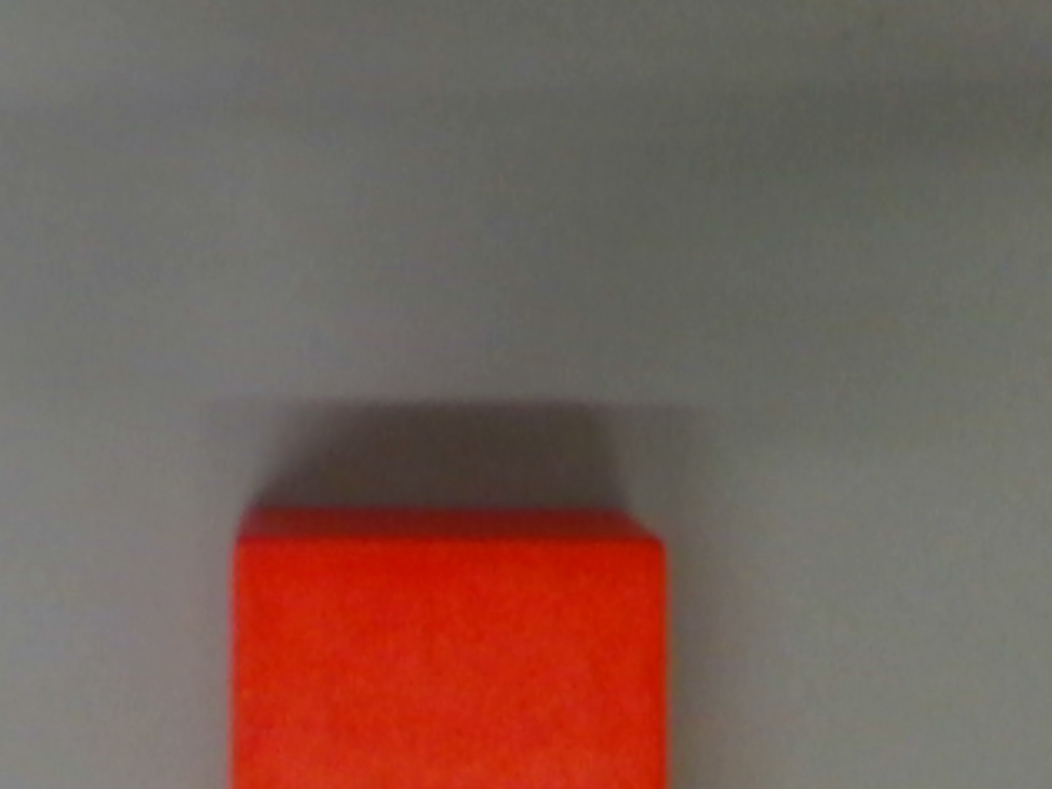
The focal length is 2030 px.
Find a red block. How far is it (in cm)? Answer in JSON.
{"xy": [447, 667], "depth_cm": 20.9}
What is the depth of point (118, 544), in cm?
23.0
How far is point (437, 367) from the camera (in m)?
0.23
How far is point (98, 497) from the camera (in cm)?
23.0
